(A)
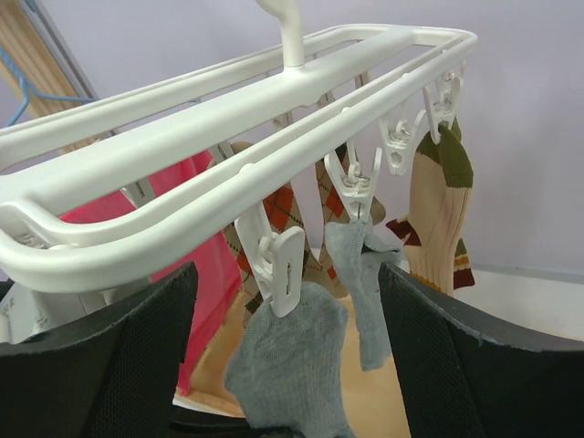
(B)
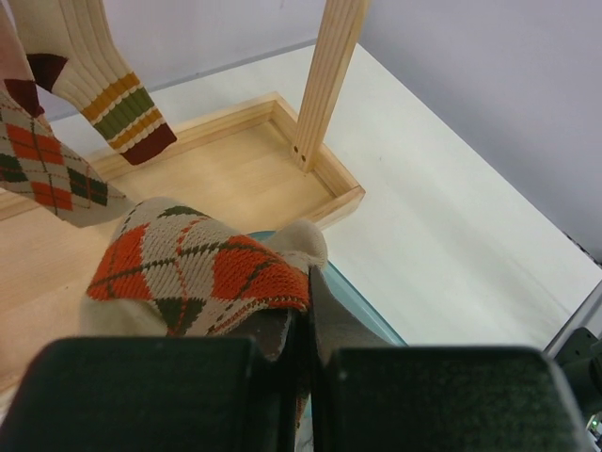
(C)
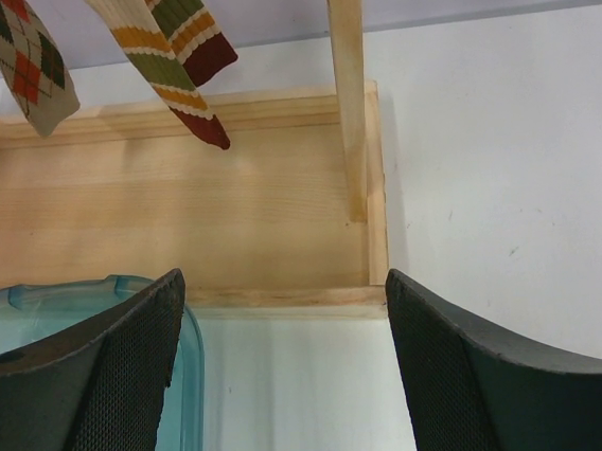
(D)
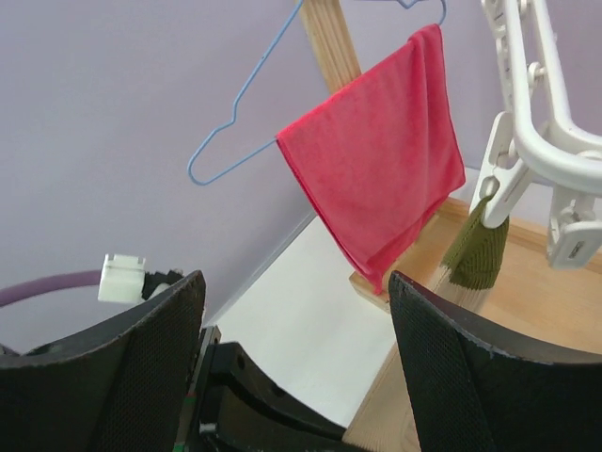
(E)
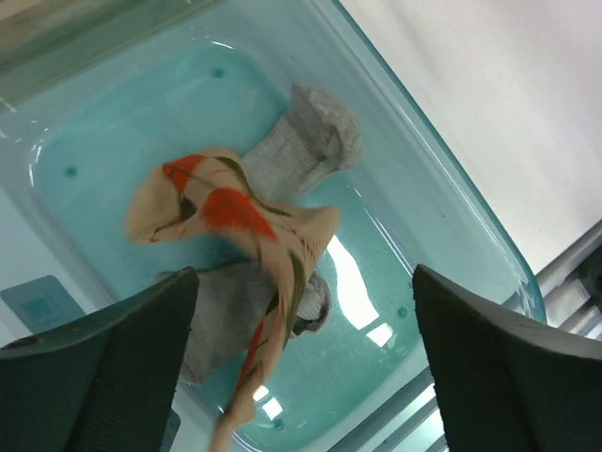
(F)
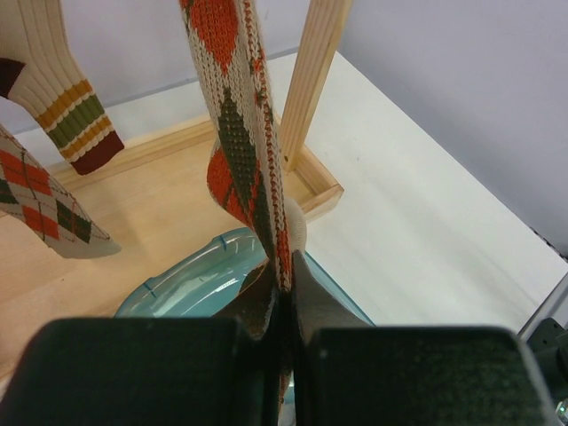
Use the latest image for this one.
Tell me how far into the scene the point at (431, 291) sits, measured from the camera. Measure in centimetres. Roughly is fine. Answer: 54 centimetres
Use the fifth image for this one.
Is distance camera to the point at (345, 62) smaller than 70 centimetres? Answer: Yes
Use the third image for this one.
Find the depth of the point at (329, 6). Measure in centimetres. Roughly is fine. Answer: 20 centimetres
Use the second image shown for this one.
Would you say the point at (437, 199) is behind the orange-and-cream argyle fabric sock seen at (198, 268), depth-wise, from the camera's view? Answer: Yes
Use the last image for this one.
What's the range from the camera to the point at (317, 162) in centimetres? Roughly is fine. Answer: 56 centimetres
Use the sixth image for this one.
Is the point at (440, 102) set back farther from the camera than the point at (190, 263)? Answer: Yes
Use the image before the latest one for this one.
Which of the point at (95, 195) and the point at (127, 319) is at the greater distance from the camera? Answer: The point at (95, 195)
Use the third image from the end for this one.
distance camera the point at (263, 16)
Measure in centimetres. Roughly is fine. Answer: 70 centimetres
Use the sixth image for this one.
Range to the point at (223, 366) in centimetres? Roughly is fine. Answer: 3 centimetres
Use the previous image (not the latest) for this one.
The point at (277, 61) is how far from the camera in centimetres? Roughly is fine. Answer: 29 centimetres
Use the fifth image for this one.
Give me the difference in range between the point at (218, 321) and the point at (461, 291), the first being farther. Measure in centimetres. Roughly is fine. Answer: 13 centimetres
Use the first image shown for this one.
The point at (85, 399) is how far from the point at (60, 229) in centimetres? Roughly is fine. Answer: 5 centimetres
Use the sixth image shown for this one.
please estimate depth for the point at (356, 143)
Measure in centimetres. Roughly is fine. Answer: 68 centimetres
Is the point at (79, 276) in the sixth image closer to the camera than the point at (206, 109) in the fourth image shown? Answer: Yes
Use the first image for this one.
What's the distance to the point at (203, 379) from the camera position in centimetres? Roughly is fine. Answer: 59 centimetres
